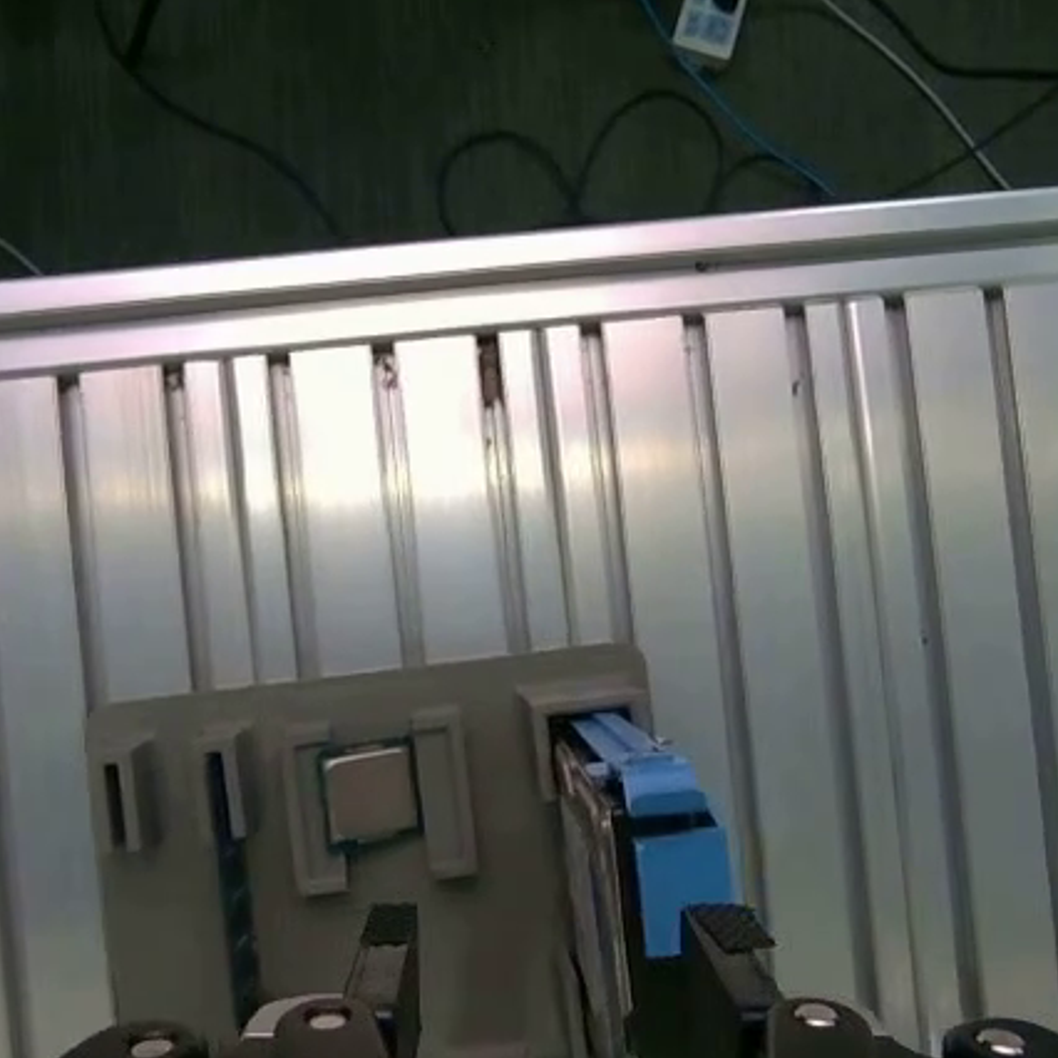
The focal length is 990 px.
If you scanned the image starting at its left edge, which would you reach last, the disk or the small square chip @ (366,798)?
The disk
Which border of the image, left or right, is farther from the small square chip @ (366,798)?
Right
